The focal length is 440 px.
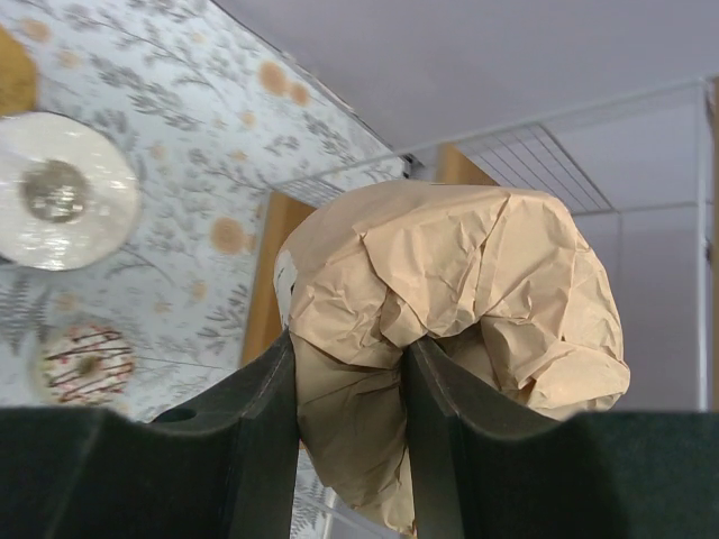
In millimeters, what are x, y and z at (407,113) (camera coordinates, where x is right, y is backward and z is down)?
(68, -630, -230)

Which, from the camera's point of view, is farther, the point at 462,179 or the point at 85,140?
the point at 462,179

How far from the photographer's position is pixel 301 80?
0.556m

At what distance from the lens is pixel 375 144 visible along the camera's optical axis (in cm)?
65.5

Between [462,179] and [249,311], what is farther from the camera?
[249,311]

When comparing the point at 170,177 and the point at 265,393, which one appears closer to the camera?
the point at 265,393

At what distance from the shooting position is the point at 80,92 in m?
0.378

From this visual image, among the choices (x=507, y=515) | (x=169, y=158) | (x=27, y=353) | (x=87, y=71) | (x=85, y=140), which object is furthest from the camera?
(x=169, y=158)

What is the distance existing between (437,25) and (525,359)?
46.0 cm

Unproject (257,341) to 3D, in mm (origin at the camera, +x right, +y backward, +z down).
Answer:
(-112, -486, 74)

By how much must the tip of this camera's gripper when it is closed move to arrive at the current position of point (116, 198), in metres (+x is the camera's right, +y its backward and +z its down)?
(-0.166, -0.152, -0.072)

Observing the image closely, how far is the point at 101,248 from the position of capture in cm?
29.5

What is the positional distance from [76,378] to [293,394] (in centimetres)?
31.8

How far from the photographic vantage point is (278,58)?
1.744ft

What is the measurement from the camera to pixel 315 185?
1.852 ft

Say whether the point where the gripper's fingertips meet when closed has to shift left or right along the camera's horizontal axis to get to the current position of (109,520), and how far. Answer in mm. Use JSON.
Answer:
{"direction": "left", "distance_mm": 20}

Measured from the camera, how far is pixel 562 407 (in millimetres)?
130

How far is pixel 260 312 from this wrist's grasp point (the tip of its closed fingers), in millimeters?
359

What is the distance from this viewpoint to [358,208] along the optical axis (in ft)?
0.438

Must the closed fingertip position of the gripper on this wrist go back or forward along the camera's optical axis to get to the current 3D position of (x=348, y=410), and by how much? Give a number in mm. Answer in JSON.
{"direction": "back", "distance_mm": 25}

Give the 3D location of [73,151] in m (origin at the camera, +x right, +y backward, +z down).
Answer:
(-0.186, -0.284, -0.080)

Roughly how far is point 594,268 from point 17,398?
1.348 feet

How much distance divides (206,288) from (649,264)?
46.0 cm

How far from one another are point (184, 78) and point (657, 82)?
0.507 m

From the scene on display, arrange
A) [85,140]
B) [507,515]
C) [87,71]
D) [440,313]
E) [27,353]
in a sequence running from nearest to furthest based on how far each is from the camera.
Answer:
1. [507,515]
2. [440,313]
3. [85,140]
4. [27,353]
5. [87,71]

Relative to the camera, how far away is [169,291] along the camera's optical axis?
1.407ft

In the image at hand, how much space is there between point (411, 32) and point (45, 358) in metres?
0.474
